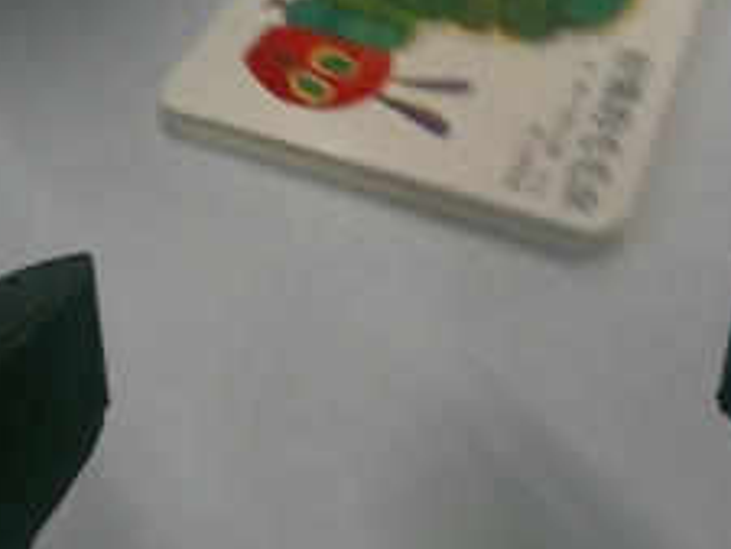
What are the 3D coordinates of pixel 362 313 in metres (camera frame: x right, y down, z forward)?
(-0.001, 0.009, 0.164)

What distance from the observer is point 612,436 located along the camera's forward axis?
0.142 metres

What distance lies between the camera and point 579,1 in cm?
19.3

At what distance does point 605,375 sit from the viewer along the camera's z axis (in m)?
0.149

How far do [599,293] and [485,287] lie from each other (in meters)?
0.025

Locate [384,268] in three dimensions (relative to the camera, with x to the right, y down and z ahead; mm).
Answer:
(5, -2, 169)

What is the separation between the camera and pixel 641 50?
0.182 meters

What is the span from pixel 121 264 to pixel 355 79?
0.079 m

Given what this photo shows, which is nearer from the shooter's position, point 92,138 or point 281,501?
point 281,501

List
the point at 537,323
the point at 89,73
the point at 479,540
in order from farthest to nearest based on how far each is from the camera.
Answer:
the point at 89,73, the point at 537,323, the point at 479,540

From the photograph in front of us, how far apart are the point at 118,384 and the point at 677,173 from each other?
143mm

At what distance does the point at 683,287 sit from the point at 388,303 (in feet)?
0.215

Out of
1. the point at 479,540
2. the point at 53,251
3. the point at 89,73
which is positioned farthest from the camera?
the point at 89,73

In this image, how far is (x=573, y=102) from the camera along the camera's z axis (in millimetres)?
174

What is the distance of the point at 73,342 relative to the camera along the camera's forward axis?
0.080 meters

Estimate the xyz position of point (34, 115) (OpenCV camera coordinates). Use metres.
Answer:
(-0.104, -0.050, 0.215)

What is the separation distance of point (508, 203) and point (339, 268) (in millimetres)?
43

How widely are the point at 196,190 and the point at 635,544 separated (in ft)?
0.437

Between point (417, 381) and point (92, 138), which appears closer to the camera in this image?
point (417, 381)

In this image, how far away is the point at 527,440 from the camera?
144 millimetres

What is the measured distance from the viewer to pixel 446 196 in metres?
0.169

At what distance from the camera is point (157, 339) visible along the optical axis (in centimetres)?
16.7

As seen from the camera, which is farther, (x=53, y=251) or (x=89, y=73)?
(x=89, y=73)
